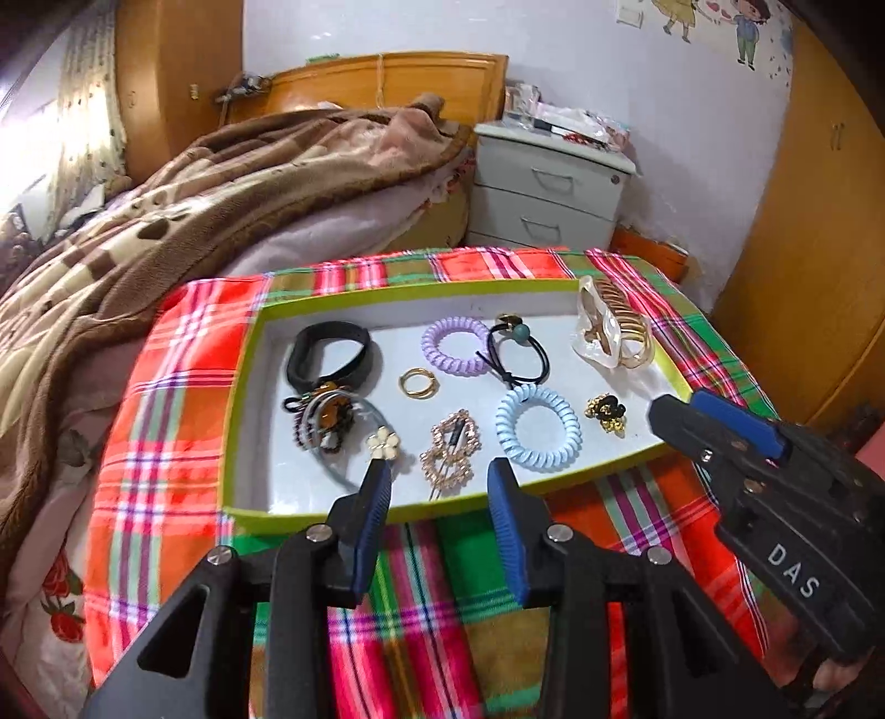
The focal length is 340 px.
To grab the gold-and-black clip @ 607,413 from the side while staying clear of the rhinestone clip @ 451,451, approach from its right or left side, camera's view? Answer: Right.
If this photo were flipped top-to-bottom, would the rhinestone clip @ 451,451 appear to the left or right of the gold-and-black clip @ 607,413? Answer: Left.
